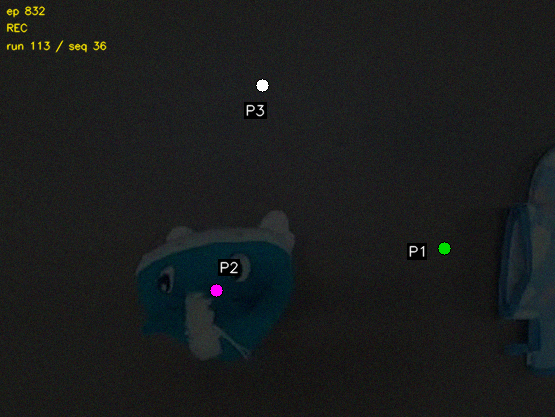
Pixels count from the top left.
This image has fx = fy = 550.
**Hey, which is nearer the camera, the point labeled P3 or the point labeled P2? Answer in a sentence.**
Of the point labeled P3 and the point labeled P2, nearest the camera position is the point labeled P2.

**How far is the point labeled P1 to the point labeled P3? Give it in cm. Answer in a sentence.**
In the real scene, the point labeled P1 and the point labeled P3 are separated by 27.1 cm, point to point.

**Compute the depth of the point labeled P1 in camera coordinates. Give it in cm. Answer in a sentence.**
The point labeled P1 has a depth from the camera of 61.8 cm.

